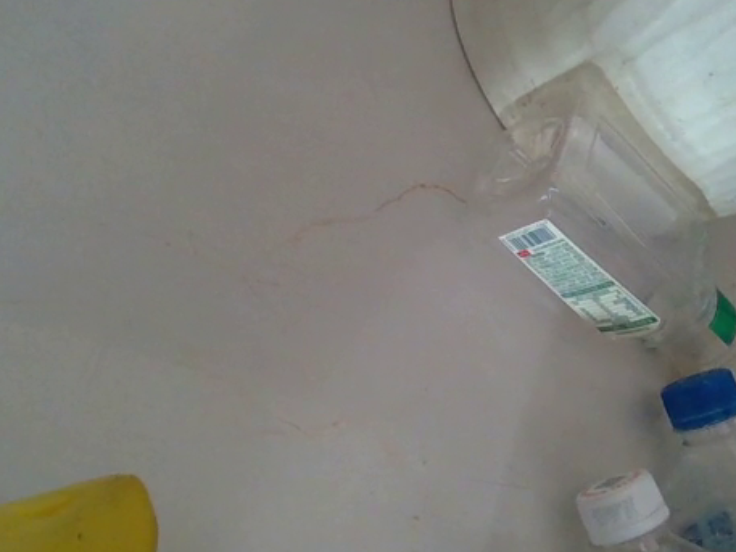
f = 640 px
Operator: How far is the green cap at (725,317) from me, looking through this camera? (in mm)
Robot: 287
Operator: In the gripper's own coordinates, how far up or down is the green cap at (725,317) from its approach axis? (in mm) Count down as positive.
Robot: 71
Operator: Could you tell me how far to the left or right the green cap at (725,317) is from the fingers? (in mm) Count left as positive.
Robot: -118
